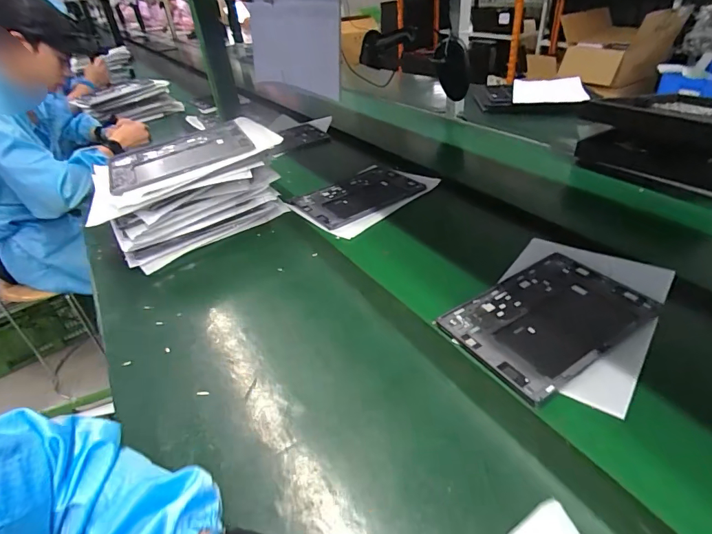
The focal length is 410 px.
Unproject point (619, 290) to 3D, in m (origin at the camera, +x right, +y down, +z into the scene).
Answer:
(0.373, 0.034, 0.586)

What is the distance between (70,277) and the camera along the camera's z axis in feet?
4.091

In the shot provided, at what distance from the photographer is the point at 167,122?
5.508 ft

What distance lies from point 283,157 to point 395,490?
0.978 meters

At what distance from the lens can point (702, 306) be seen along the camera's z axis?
54.7 centimetres

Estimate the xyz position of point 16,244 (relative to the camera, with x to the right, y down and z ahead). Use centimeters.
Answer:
(-96.8, -6.4, 117.6)

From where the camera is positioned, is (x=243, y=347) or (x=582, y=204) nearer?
(x=243, y=347)

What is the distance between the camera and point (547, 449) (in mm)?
405

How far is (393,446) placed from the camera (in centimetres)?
43.1

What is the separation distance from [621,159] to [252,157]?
0.792 meters

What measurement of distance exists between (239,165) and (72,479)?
55.2 centimetres

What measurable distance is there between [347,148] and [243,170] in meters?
0.564

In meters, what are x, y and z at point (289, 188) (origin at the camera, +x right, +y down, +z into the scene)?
(-0.156, -0.184, 0.973)

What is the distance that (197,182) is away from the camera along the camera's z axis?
2.414ft

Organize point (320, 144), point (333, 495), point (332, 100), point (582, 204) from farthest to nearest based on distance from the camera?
point (332, 100)
point (320, 144)
point (582, 204)
point (333, 495)

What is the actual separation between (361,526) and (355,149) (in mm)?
1045

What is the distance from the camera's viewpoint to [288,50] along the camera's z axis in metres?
1.439

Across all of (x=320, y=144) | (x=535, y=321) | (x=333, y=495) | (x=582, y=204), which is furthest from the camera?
(x=320, y=144)

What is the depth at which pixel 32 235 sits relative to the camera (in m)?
1.178

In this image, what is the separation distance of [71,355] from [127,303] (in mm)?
1317

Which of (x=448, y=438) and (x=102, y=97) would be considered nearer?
(x=448, y=438)

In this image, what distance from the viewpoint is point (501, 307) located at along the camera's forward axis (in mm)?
582
